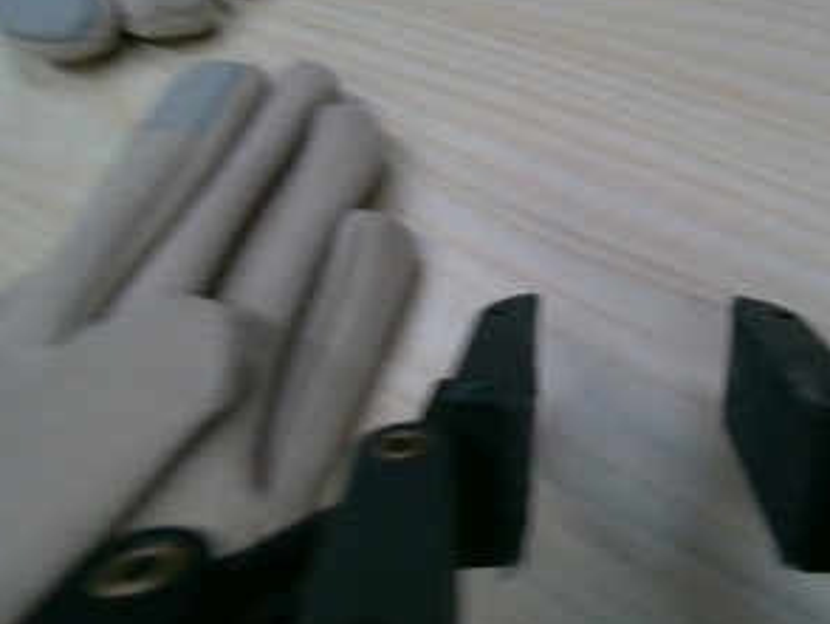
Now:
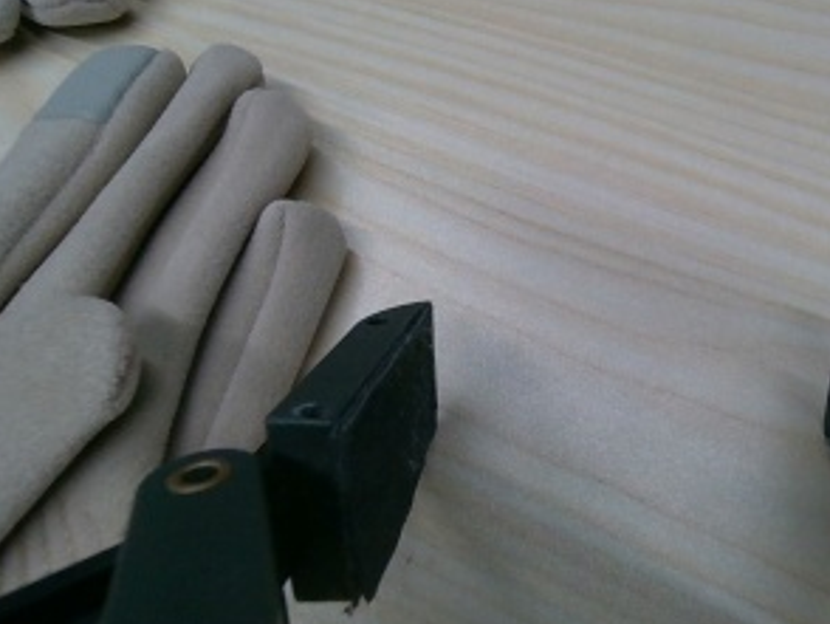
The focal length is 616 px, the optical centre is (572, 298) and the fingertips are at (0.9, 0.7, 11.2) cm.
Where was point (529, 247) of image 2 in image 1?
[582, 260]
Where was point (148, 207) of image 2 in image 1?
[240, 214]
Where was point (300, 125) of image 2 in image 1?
[374, 139]
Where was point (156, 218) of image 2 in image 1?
[245, 225]
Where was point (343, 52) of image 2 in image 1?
[411, 68]
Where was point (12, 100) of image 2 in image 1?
[111, 107]
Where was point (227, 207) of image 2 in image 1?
[311, 216]
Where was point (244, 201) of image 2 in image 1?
[325, 211]
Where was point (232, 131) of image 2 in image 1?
[314, 143]
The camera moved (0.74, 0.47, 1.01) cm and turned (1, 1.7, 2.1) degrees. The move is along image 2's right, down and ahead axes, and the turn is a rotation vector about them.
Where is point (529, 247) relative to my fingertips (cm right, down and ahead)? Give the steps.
In image 1: (582, 260)
Lens distortion: small
Corrected for the turn = (582, 260) rotated by (-1, -1.7, -2.1) degrees = (563, 271)
Shift in x = 563 − 529 = 34 px
Pixels from centre = 563 − 572 = -9 px
Depth = (focal length × move right − pixels from centre × move ahead) ÷ shift = (616 × 0.74 − (-9) × 1.01) ÷ 34 = (455.84 − (-9.09)) ÷ 34 = 464.93 ÷ 34 = 13.7 cm
Right of the camera = (x − centre x) × depth ÷ focal length = (529 − 572) × 13.7 ÷ 616 = -1.0 cm
Down from the camera = (y − centre y) × depth ÷ focal length = (247 − 298) × 13.7 ÷ 616 = -1.1 cm
From the fingertips = (right, down, depth) − fingertips = (-1.0, -1.1, 13.7) − (0.9, 0.7, 11.2) = (-1.9, -1.8, 2.5) cm
Between the fingers? no
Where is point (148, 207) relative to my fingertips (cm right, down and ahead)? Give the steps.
In image 1: (240, 214)
Lens distortion: small
Corrected for the turn = (240, 214) rotated by (-1, -1.7, -2.1) degrees = (214, 236)
Shift in x = 214 − 148 = 66 px
Pixels from centre = 214 − 572 = -358 px
Depth = (focal length × move right − pixels from centre × move ahead) ÷ shift = (616 × 0.74 − (-358) × 1.01) ÷ 66 = (455.84 − (-361.58)) ÷ 66 = 817.42 ÷ 66 = 12.4 cm
Right of the camera = (x − centre x) × depth ÷ focal length = (148 − 572) × 12.4 ÷ 616 = -8.5 cm
Down from the camera = (y − centre y) × depth ÷ focal length = (207 − 298) × 12.4 ÷ 616 = -1.8 cm
From the fingertips = (right, down, depth) − fingertips = (-8.5, -1.8, 12.4) − (0.9, 0.7, 11.2) = (-9.4, -2.5, 1.2) cm
Between the fingers? no
